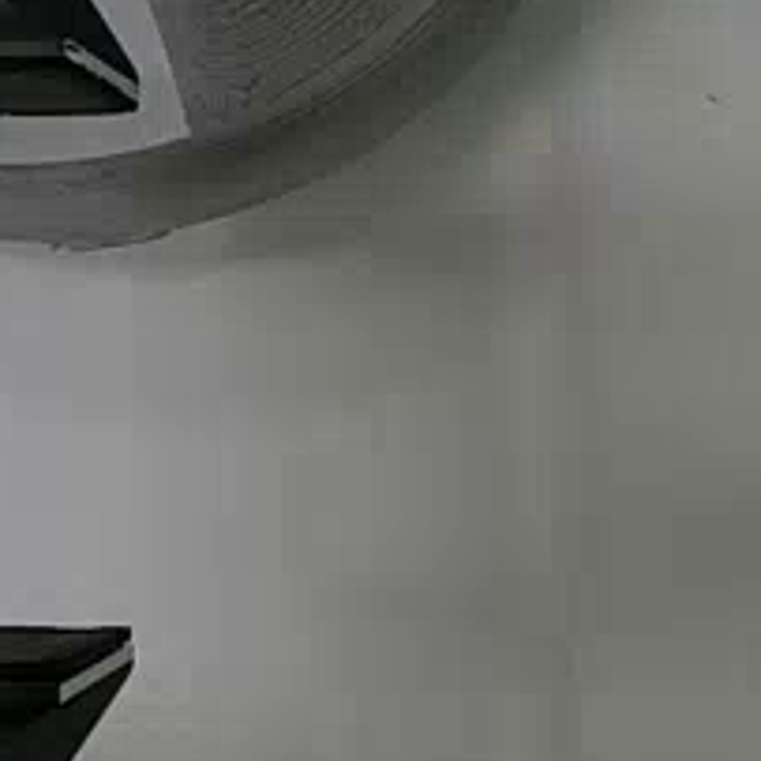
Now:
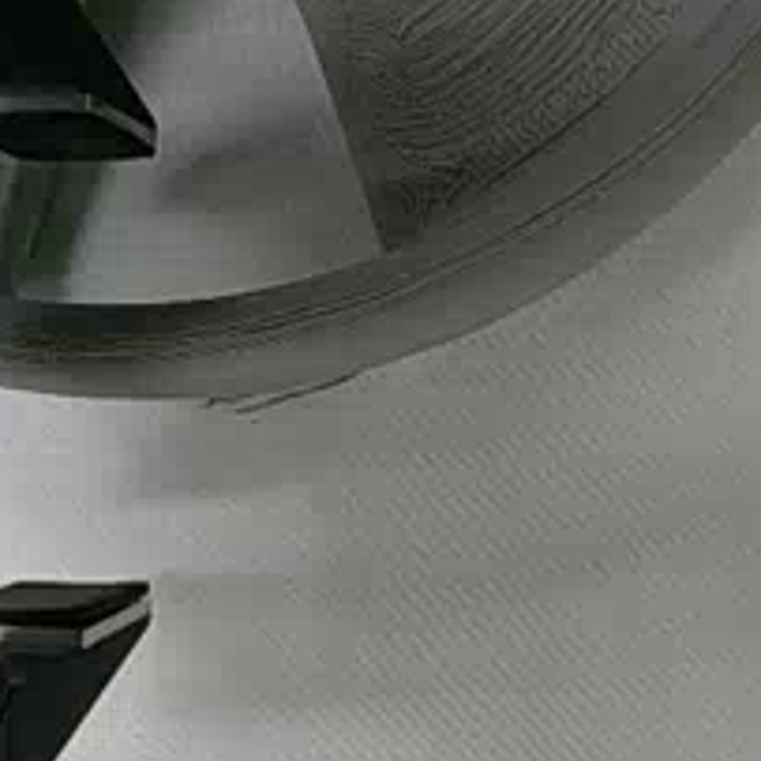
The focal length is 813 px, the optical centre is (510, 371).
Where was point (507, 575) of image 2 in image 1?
[272, 396]
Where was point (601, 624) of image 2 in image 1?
[340, 435]
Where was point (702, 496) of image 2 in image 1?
[421, 346]
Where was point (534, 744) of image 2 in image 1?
[285, 520]
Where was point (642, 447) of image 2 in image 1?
[379, 308]
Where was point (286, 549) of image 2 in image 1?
[104, 368]
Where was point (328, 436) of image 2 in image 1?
[141, 285]
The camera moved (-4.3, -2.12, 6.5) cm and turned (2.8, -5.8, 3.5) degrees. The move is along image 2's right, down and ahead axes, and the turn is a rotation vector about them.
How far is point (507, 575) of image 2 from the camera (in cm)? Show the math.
In image 1: (272, 396)
Lens distortion: small
Corrected for the turn = (272, 396) rotated by (-2.8, 5.8, -3.5) degrees = (362, 447)
Disparity in x = 362 − 507 = -145 px
Pixels from centre = 362 − 510 = -148 px
Depth = (focal length × move right − pixels from centre × move ahead) / disparity = (813 × (-4.3) − (-148) × 6.5) / (-145) = (-3495.9 − (-962)) / (-145) = -2533.9 / (-145) = 17.5 cm
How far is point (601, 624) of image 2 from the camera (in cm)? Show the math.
In image 1: (340, 435)
Lens distortion: small
Corrected for the turn = (340, 435) rotated by (-2.8, 5.8, -3.5) degrees = (429, 482)
Disparity in x = 429 − 601 = -172 px
Pixels from centre = 429 − 510 = -81 px
Depth = (focal length × move right − pixels from centre × move ahead) / disparity = (813 × (-4.3) − (-81) × 6.5) / (-172) = (-3495.9 − (-526.5)) / (-172) = -2969.4 / (-172) = 17.3 cm
